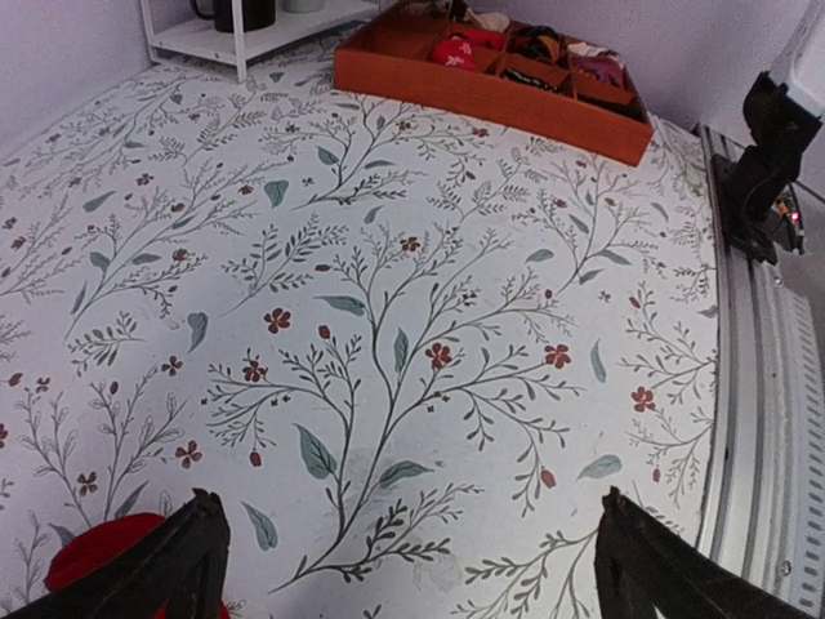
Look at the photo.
**Question:** sideways and vertical correction to aim the gripper at the wooden tray at (382, 61) in cm? Use a full sentence.
**Answer:** To aim the arm at the wooden tray at (382, 61), jog it 2.8 cm left and 13.6 cm up.

**Question:** If we only count the gripper's forward direction, how far is the wooden tray at (382, 61) from the fingertips in cm? Use a full sentence.
**Answer:** Measured along the approach axis, the fingertips are short of the wooden tray at (382, 61) by 39.8 cm.

